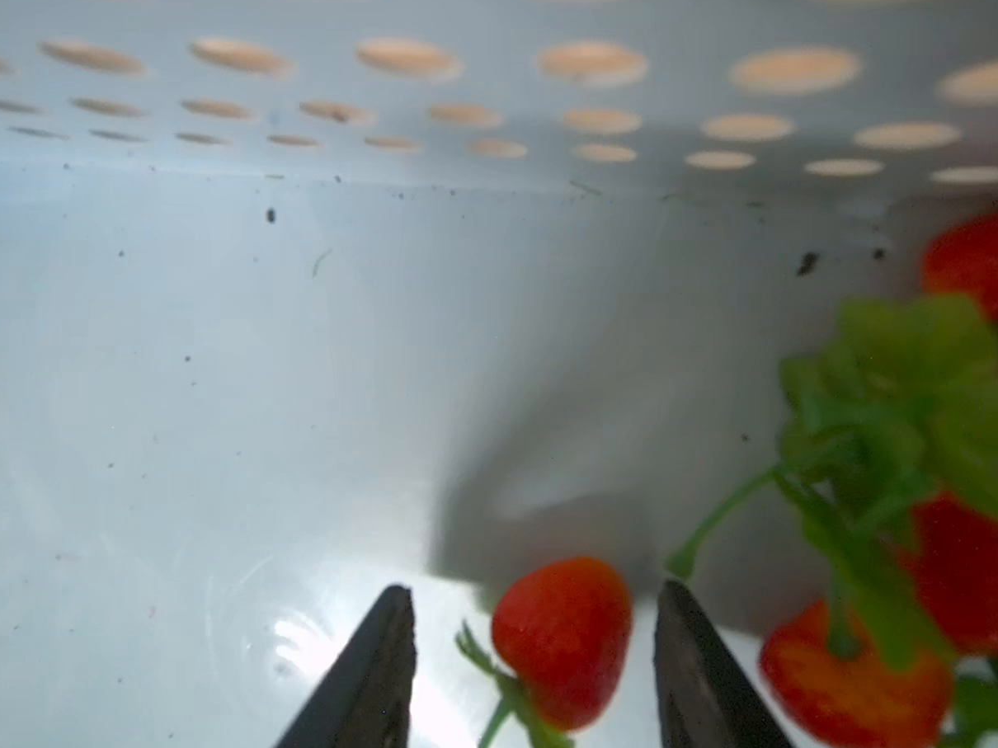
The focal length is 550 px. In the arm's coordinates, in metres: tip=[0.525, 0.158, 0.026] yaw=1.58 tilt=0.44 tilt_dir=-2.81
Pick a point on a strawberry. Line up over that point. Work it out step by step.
Strawberry: at (562, 639)
Spot straight below the gripper: (516, 623)
Gap right in the image ≈ 0.008 m
Gap up in the image ≈ 0.001 m
Image right, in the arm's axes = (cos(yaw), sin(yaw)) = (cos(1.58), sin(1.58)) = (-0.009, 1.000)
Image up, in the arm's axes = (-sin(yaw), cos(yaw)) = (-1.000, -0.009)
Move = gap right · image right + gap up · image up = 0.008 · (-0.009, 1.000) + 0.001 · (-1.000, -0.009) = (-0.001, 0.008) m
Goal = tip + move = (0.525, 0.158) + (-0.001, 0.008) = (0.524, 0.166) m
Length of the move = √((-0.001)² + 0.008²) = 0.008 m
Lined up before the move (within 0.02 m)? 0.008 < 0.02, so yes
